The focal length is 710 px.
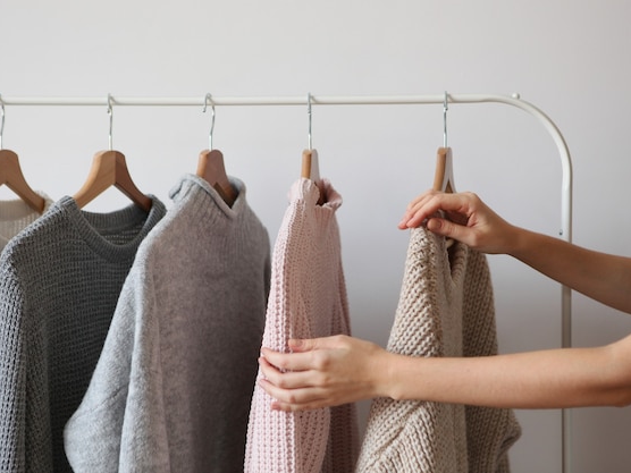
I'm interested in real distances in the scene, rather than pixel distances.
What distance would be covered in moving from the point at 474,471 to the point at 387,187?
594 mm

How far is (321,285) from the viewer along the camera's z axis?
100cm

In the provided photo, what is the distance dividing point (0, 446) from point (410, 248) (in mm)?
548

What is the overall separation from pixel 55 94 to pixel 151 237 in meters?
0.76

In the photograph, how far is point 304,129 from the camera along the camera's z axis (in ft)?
4.70

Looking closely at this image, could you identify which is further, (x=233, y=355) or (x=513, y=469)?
(x=513, y=469)

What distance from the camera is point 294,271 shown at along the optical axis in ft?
2.73

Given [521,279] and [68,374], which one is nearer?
[68,374]

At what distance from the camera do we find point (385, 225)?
1.43 metres

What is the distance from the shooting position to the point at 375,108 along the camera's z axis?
1.41 meters

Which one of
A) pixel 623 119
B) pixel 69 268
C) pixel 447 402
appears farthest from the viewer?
pixel 623 119

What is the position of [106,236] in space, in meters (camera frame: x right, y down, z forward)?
(-0.31, 0.00, 1.05)

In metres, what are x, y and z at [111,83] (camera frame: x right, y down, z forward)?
(-0.42, -0.32, 1.47)

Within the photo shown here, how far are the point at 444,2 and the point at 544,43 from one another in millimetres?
211

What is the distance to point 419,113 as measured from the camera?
1.41 m

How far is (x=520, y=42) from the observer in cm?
138

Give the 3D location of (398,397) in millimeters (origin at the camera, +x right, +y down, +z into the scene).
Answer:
(94, 181, 794)

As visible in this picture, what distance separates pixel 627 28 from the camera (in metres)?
1.36

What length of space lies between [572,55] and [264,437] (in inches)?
38.7

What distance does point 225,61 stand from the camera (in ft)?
4.73

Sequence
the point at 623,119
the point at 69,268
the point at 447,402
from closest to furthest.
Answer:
1. the point at 447,402
2. the point at 69,268
3. the point at 623,119

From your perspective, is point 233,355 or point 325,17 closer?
point 233,355

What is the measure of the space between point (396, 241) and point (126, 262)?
588mm
